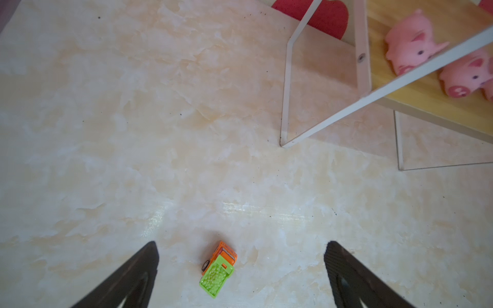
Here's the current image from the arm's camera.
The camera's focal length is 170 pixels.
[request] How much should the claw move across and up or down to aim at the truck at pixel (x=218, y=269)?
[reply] left by 2.8cm and down by 12.6cm
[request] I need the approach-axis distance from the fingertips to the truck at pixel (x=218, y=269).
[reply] approx. 6.5cm
